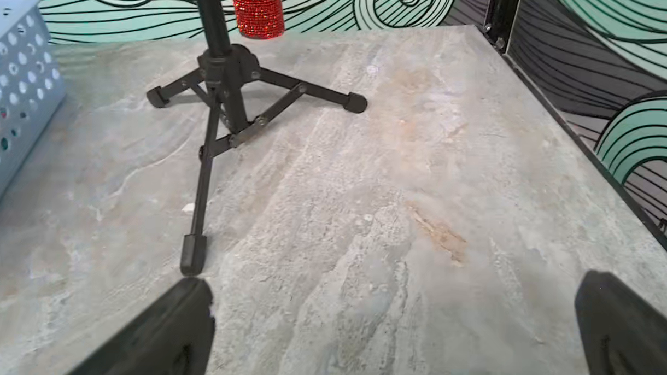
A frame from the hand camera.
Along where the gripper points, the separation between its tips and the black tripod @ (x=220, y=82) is 206 millimeters.
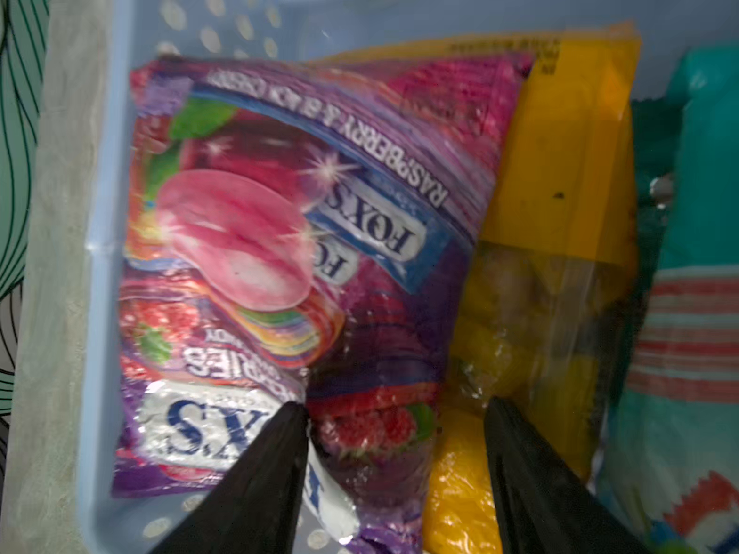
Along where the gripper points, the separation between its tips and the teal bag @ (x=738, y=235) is 7 millimeters.
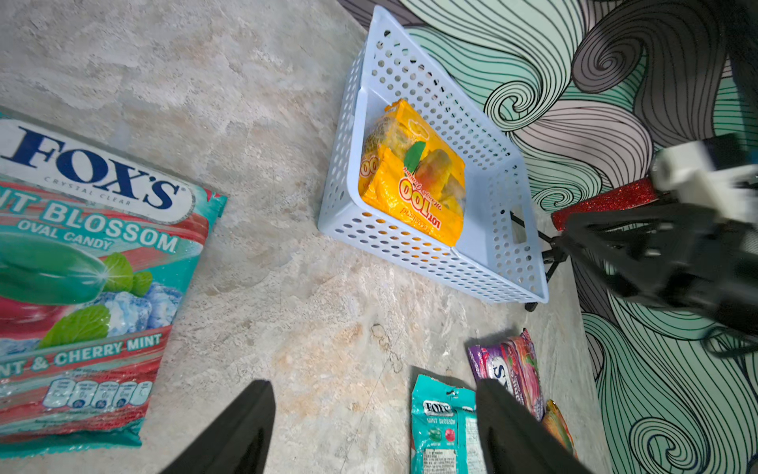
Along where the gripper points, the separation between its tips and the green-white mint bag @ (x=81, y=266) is 63 millimeters.
